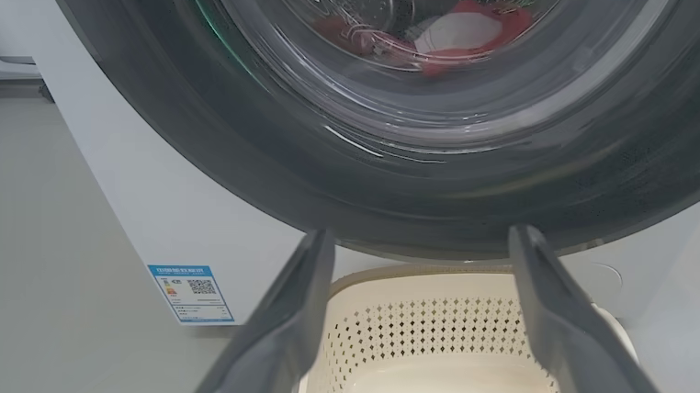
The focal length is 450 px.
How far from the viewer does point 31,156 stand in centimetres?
68.1

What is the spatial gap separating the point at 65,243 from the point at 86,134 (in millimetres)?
232

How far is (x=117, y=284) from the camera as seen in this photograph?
1.799ft

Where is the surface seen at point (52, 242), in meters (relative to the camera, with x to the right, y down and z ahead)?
(-0.351, 0.055, 0.580)

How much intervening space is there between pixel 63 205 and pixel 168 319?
0.228 metres

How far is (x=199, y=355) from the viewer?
0.499 m

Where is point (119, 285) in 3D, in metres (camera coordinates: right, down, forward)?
(-0.258, 0.101, 0.547)

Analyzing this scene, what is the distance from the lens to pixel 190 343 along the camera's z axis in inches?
20.04

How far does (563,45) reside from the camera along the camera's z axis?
31.7cm

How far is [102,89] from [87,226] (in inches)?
11.31

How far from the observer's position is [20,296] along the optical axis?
1.728 feet

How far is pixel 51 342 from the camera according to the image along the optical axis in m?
0.494

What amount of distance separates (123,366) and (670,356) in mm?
655

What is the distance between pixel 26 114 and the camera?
0.747m

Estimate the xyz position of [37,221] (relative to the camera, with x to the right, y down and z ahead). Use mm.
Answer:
(-381, 31, 599)

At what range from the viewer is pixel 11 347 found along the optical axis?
1.597 feet
